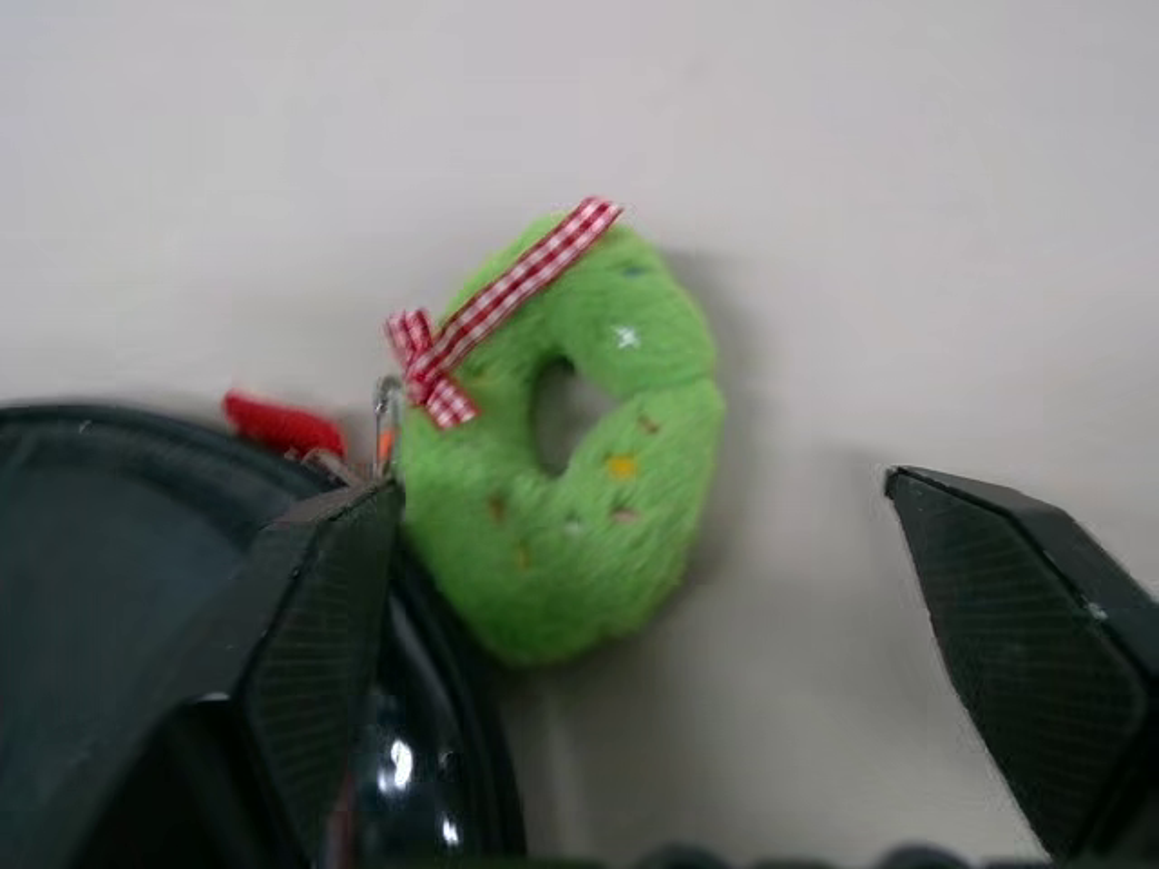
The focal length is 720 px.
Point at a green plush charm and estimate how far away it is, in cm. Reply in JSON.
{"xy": [553, 565], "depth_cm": 10.3}
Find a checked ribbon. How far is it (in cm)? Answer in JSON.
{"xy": [428, 357], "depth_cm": 11.6}
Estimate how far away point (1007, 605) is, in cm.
7.5
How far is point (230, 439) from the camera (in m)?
0.134
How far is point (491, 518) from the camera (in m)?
0.107
